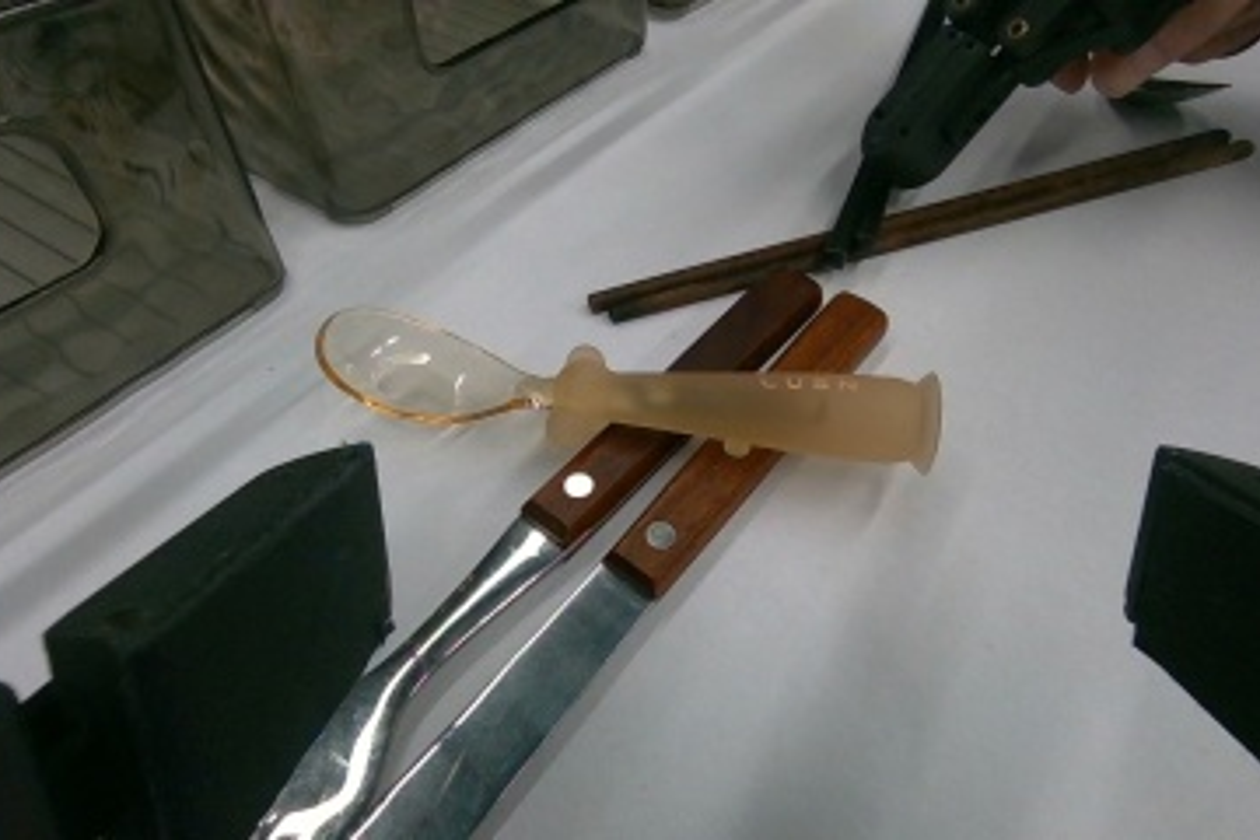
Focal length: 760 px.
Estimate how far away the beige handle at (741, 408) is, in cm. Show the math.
Actual size ~ 7.8 cm
Endpoints: (554, 393), (938, 424)
Size in the image = sqrt((938 - 554)**2 + (424 - 393)**2) = 385 px
Depth = focal length * actual size / size in the image = 760 * 7.8 / 385 = 15.4 cm
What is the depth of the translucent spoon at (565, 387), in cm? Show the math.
Actual size ~ 12.6 cm
Endpoints: (321, 358), (939, 432)
Size in the image = sqrt((939 - 321)**2 + (432 - 358)**2) = 622 px
Depth = focal length * actual size / size in the image = 760 * 12.6 / 622 = 15.4 cm
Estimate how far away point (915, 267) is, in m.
0.220
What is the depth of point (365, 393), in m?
0.156
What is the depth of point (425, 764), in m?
0.125
